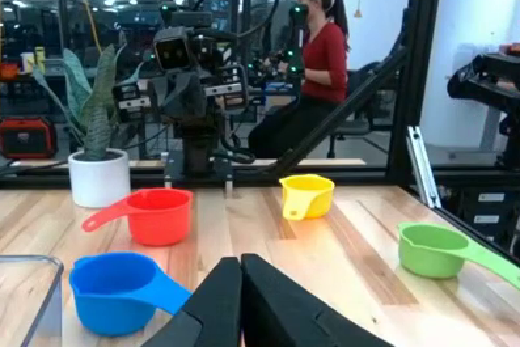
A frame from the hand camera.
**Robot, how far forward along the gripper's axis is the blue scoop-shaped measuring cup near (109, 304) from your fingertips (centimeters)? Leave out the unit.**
20.9

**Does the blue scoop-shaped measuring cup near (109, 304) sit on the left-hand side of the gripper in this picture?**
yes

